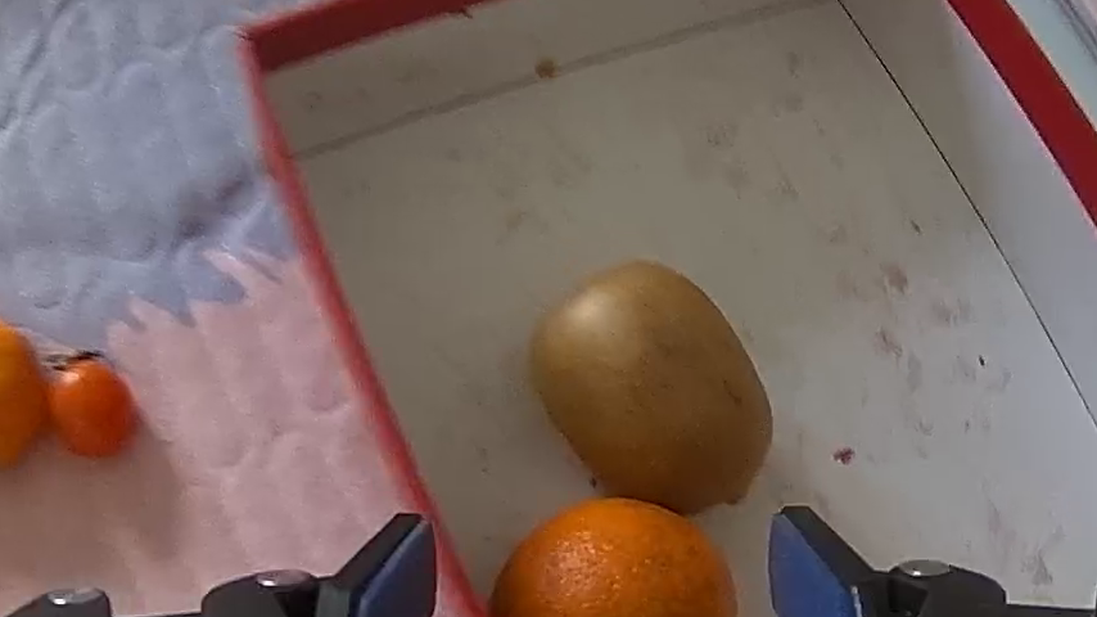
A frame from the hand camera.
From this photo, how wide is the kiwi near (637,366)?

about 6.6 cm

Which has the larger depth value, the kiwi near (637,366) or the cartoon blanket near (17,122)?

the cartoon blanket

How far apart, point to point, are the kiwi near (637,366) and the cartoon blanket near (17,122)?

about 21.2 cm

